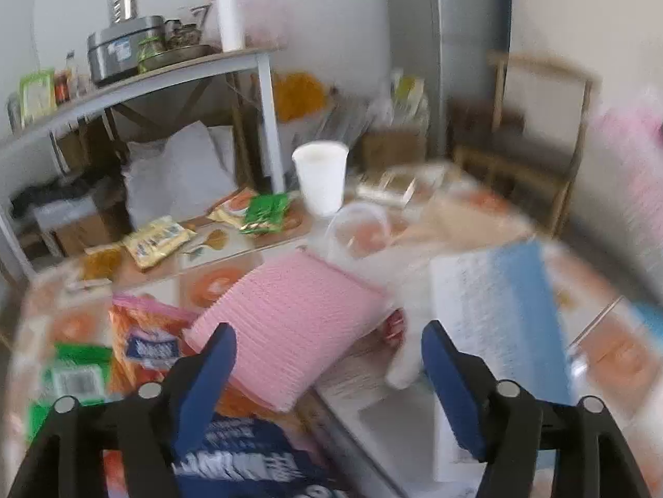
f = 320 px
(1) Based on the image, is the green packet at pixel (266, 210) more than 1 inch across? Answer yes or no.
Solution: Yes.
(2) Does the white paper cup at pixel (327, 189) span less than 1.3 inches in width? Answer yes or no.
Solution: No.
(3) Along the camera's axes, how far is it from the green packet at pixel (266, 210) to the white paper cup at pixel (327, 189) in each of left/right, up/down and forward/back?
Solution: 3.0 inches to the right, 1.2 inches up and 0.8 inches forward.
